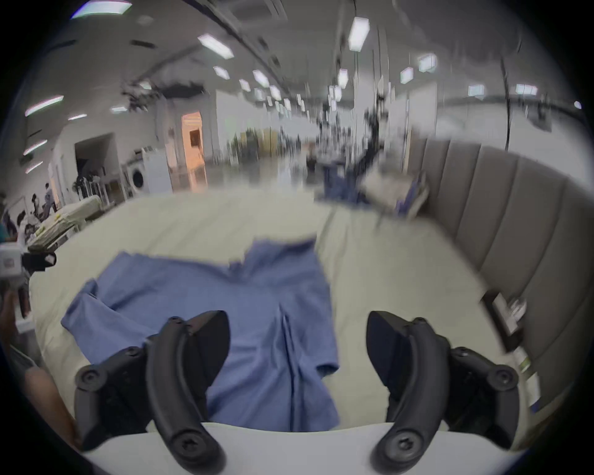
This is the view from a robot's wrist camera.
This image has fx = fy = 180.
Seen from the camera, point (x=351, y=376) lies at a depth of 18.8 centimetres.
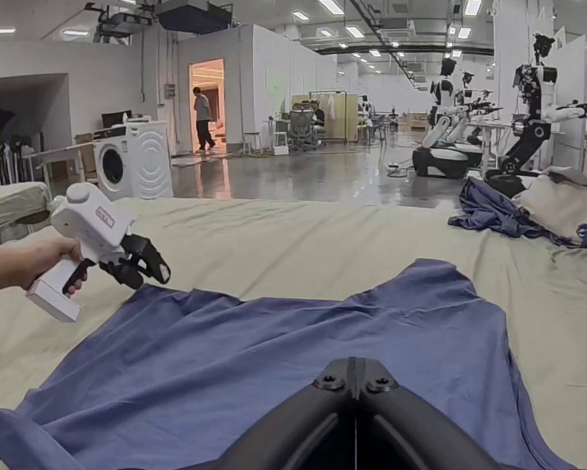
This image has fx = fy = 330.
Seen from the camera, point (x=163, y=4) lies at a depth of 575.2 centimetres.
